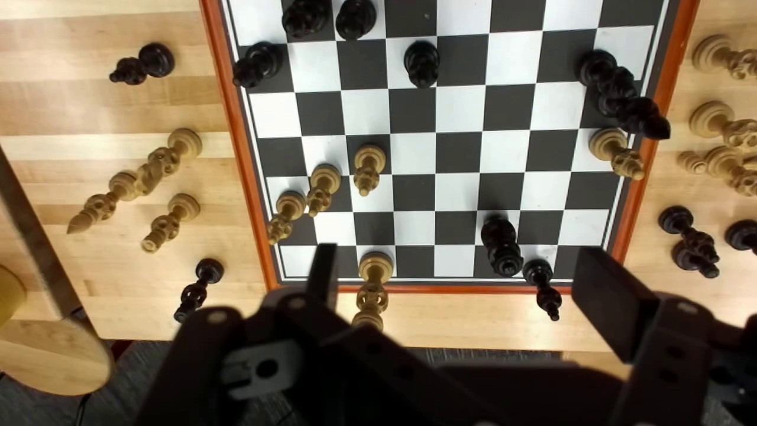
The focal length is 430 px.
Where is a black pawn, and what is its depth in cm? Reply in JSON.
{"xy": [209, 271], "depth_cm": 48.7}
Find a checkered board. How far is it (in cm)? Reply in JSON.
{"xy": [482, 136], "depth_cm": 37.7}
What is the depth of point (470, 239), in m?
0.433
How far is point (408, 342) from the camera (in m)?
0.544
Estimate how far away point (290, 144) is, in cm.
39.4
